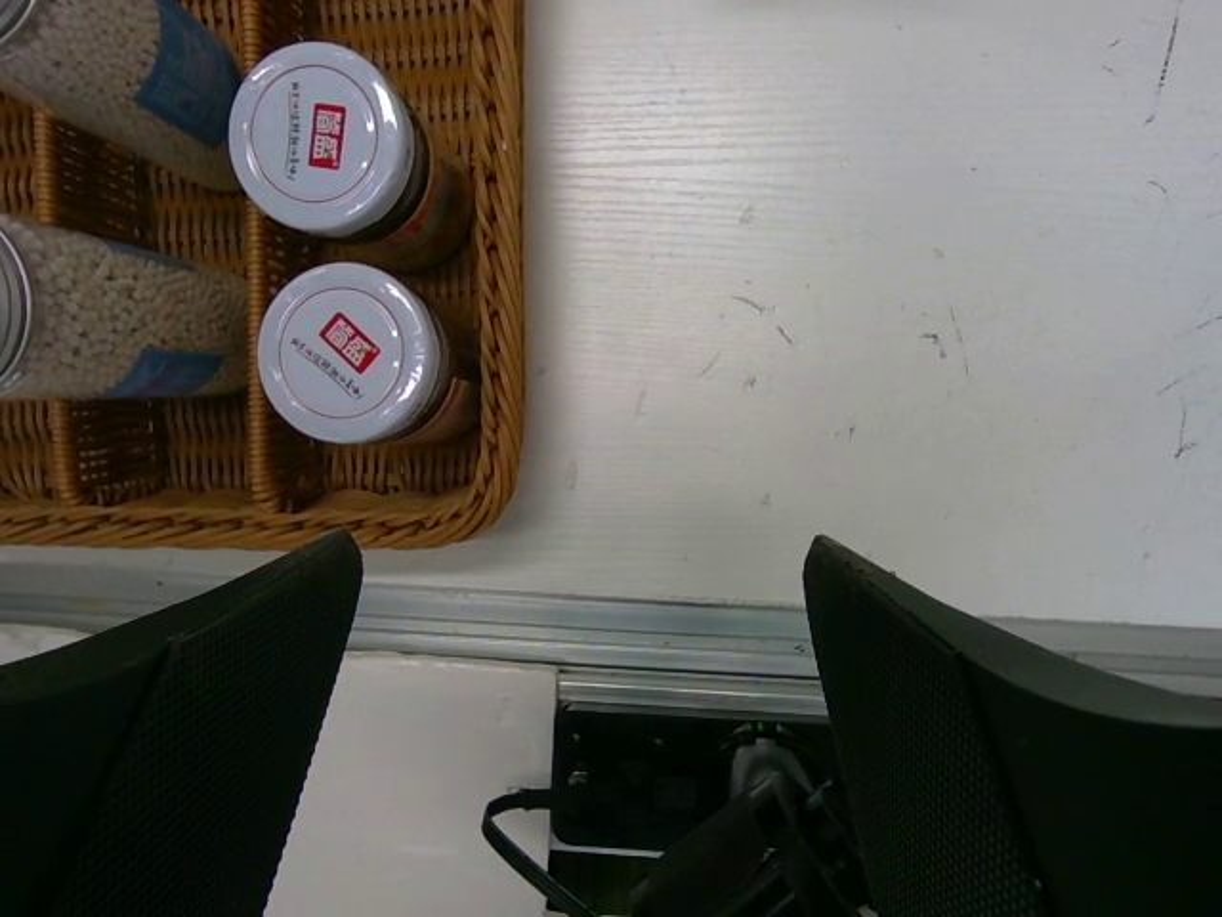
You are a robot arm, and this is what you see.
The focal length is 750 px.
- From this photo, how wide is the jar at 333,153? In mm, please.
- ~57 mm
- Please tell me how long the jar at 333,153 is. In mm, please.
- ~98 mm
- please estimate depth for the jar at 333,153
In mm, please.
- ~248 mm
